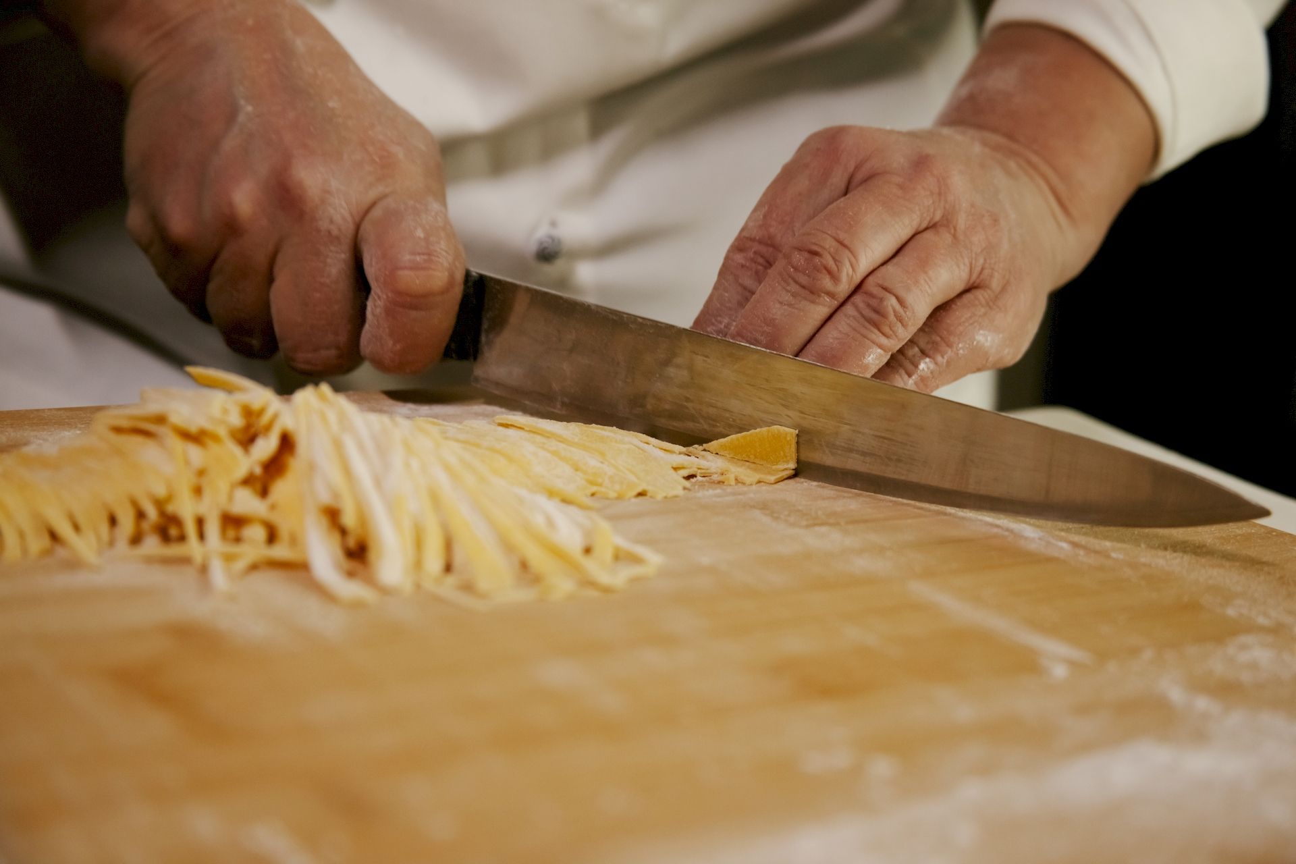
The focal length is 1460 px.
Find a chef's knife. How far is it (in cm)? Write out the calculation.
Location: (822, 415)
Edges: (459, 324), (1263, 511)
Size in the image = sqrt((1263 - 459)^2 + (511 - 324)^2) = 825 px
Actual size ≈ 25.0 cm
Distance = focal length * actual size / size in the image = 1460 * 25.0 / 825 = 44.2 cm
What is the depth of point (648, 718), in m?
0.319
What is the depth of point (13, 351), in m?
0.564
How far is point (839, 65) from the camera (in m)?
0.645
